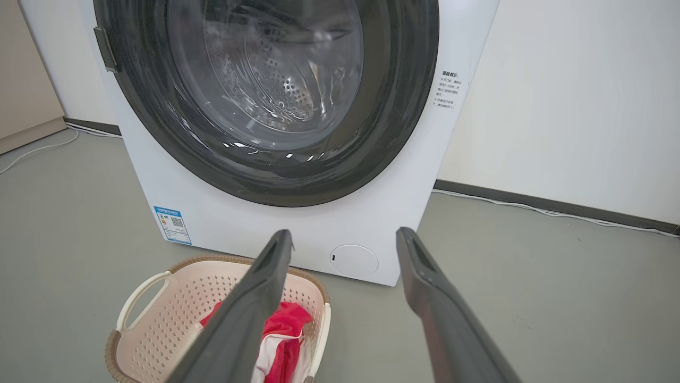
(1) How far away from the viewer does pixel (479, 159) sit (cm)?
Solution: 91.2
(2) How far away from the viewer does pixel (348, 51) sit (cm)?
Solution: 37.7
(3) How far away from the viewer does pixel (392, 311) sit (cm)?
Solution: 57.6
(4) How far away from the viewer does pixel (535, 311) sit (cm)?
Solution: 60.8
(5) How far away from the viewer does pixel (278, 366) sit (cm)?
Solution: 39.5
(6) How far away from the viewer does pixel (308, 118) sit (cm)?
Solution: 45.0
